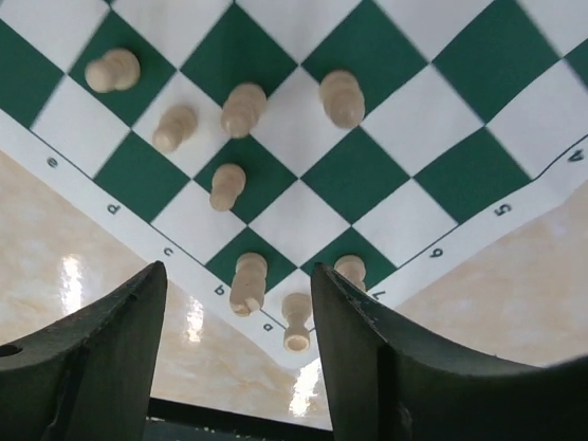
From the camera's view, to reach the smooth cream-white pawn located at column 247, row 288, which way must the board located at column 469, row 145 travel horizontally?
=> left
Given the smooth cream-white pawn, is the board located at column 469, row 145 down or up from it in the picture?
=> up
